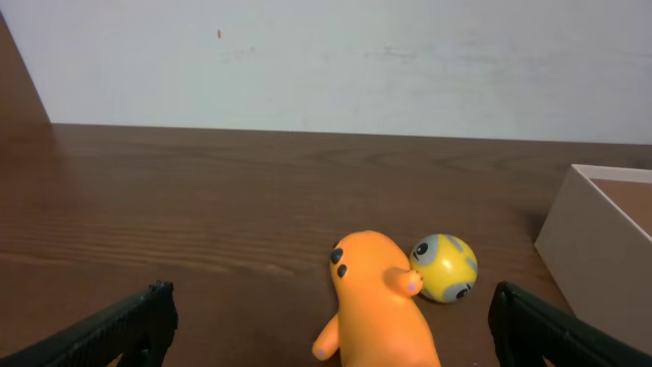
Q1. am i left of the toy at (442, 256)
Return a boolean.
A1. True

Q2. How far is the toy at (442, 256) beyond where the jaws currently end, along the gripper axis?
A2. 155 millimetres

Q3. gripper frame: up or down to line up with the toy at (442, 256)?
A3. Down

